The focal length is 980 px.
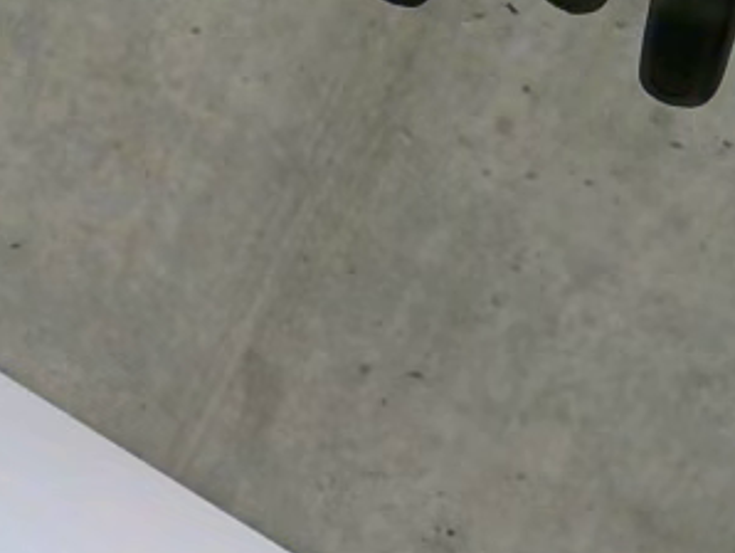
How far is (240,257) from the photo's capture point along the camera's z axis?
0.748 m

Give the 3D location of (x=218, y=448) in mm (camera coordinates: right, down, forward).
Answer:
(-116, 134, 750)

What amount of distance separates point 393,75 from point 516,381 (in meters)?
0.236

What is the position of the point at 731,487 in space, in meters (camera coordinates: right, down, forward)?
(0.246, 0.142, 0.642)

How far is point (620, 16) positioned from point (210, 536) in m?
0.460

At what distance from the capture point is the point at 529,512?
681mm

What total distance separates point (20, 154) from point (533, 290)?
1.405 ft

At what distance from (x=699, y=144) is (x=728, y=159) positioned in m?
0.021

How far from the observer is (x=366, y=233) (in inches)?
28.32

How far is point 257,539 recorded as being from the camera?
2.376 feet

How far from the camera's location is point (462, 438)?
0.696 metres

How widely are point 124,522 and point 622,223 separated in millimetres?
396

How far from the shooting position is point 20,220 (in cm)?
80.3

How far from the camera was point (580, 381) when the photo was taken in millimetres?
673

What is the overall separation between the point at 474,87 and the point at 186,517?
371 mm

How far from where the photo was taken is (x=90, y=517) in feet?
2.083

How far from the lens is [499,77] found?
694mm

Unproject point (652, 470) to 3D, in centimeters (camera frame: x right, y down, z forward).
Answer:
(19.6, 13.3, 65.7)
